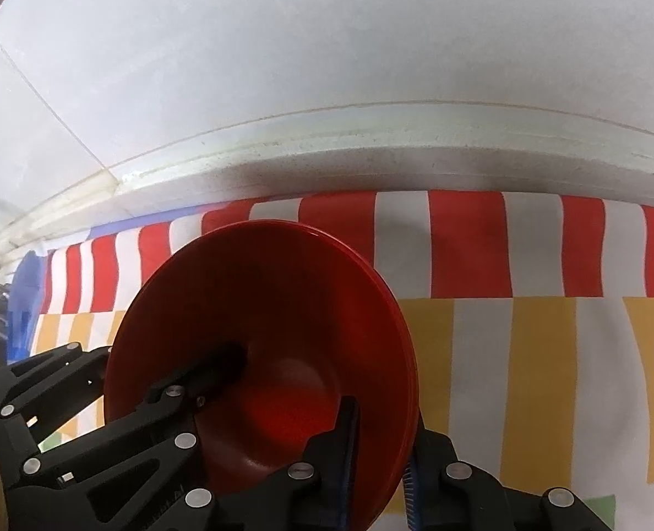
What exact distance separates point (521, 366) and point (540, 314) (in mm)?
30

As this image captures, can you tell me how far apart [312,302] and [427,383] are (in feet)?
0.22

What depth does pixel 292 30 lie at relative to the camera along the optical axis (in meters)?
0.13

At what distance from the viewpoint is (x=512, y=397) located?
13.3 cm

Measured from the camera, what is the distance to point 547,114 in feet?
0.46

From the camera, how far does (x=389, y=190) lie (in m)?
0.19

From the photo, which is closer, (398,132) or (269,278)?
(269,278)

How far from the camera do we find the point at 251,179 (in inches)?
8.23

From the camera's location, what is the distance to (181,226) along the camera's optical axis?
0.22 m

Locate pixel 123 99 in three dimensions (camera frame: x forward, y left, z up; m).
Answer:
(0.170, 0.132, 0.109)

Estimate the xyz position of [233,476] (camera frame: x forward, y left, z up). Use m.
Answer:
(0.122, 0.044, -0.088)

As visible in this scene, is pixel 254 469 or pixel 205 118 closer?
pixel 254 469

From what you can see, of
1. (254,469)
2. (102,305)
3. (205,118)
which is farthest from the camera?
(102,305)

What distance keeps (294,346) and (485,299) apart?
9.8 cm

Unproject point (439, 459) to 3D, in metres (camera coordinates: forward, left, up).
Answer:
(0.075, -0.028, -0.050)

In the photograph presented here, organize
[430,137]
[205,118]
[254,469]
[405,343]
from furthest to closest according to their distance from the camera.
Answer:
[205,118], [430,137], [254,469], [405,343]

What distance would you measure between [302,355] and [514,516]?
110 mm

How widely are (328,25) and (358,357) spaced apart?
0.15 m

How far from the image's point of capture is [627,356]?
121 millimetres

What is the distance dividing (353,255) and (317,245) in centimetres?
1.5

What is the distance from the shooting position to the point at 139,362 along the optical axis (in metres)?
0.13

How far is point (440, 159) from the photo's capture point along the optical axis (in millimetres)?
170

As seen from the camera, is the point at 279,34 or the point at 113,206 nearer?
the point at 279,34
